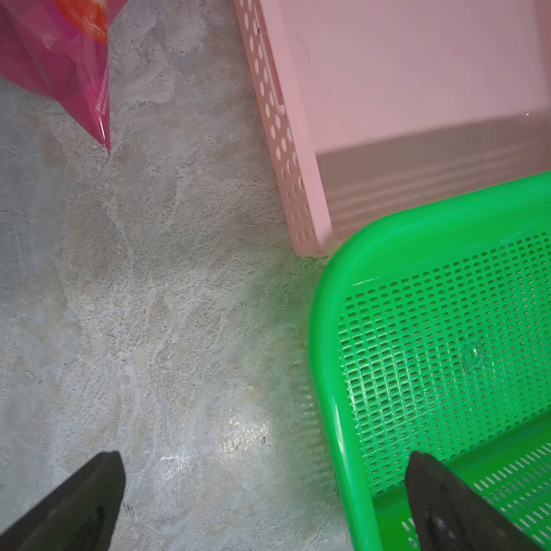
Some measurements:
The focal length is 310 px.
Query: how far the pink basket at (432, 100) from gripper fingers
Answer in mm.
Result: 318
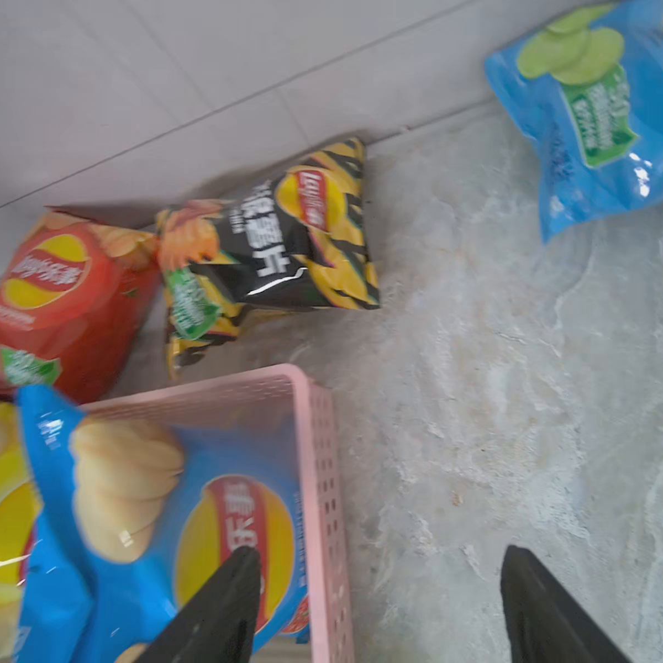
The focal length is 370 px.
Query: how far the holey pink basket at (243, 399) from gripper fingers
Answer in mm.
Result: 240
